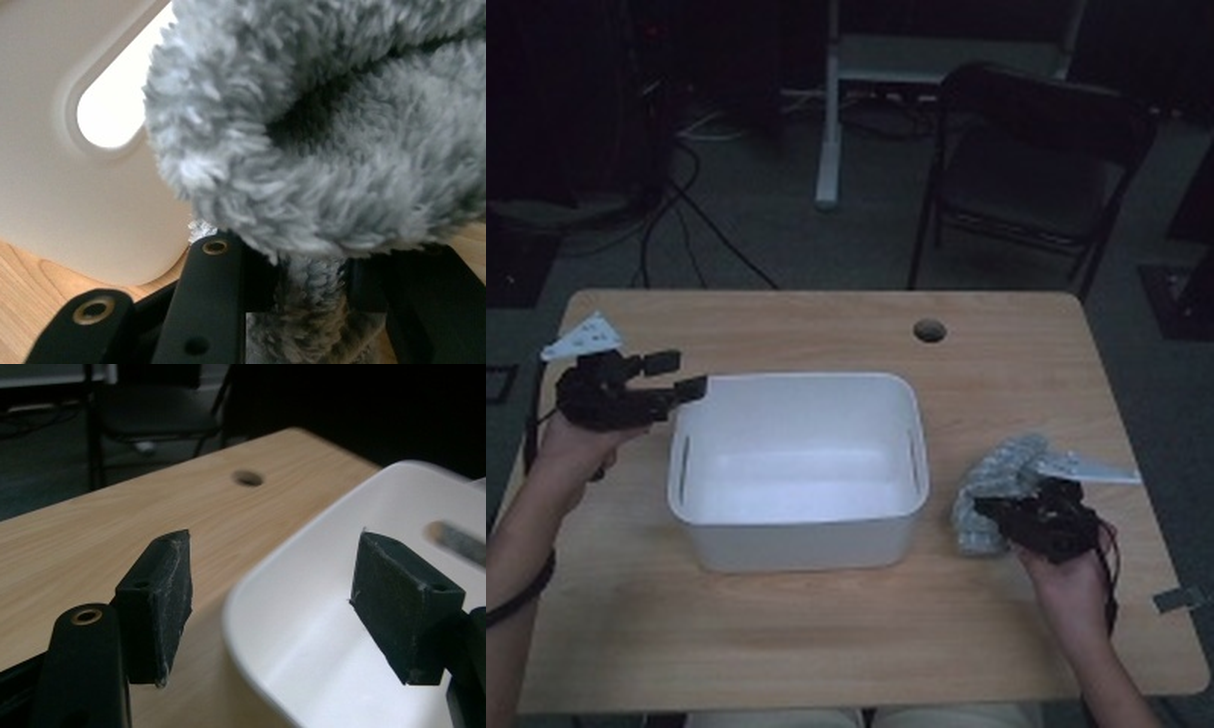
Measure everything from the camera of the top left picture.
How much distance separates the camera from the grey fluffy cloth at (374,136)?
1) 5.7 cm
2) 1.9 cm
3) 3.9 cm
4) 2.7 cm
1)
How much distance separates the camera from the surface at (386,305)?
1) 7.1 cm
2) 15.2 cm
1)
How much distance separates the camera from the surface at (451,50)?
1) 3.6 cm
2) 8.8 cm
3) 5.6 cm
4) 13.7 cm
3)
